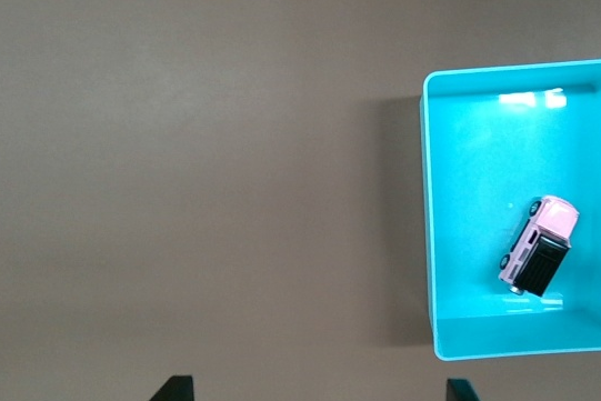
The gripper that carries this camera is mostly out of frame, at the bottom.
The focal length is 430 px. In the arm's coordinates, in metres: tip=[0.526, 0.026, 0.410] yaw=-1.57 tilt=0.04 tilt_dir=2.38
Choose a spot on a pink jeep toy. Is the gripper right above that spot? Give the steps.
Pink jeep toy: pixel (533, 260)
Spot straight below the gripper: (350, 231)
Error right in the image: about 0.225 m
Error up in the image: about -0.030 m
Image right, in the arm's axes = (cos(yaw), sin(yaw)) = (cos(-1.57), sin(-1.57)) = (0.001, -1.000)
Image up, in the arm's axes = (-sin(yaw), cos(yaw)) = (1.000, 0.001)
Move = error right * image right + error up * image up = 0.225 * (0.001, -1.000) + (-0.030) * (1.000, 0.001) = (-0.030, -0.225) m
Target = tip + move = (0.526, 0.026) + (-0.030, -0.225) = (0.496, -0.199) m
Length of the move = sqrt((-0.030)^2 + (-0.225)^2) = 0.227 m
Lined up (within 0.02 m)? 0.227 >= 0.02, so no
